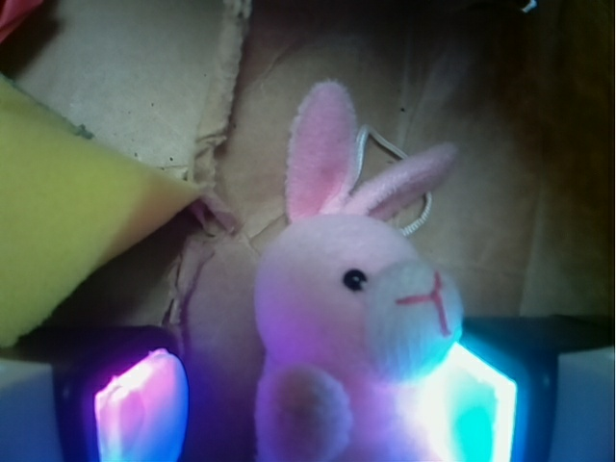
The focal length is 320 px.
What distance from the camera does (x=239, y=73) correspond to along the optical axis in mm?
70

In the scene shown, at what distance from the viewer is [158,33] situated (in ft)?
0.229

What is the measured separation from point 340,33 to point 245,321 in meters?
0.073

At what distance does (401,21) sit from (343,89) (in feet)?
0.088

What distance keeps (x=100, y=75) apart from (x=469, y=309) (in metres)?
0.101

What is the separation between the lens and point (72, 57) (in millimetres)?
65

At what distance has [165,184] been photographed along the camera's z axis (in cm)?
4.9

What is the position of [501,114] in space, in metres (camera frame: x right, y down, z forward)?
(0.052, -0.030, 0.075)

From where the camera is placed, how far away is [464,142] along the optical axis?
0.254 feet

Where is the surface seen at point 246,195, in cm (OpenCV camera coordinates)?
(-1.0, -0.9, 7.0)

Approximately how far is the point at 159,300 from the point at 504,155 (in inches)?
3.47

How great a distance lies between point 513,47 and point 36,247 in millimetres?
105

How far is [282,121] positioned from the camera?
72 millimetres

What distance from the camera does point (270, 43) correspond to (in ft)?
0.238

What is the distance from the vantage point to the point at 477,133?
7.7cm

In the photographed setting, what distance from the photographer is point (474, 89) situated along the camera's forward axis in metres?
0.076

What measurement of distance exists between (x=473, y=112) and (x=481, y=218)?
2.7 centimetres

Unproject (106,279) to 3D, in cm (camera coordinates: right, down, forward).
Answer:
(-3.9, 0.9, 6.5)
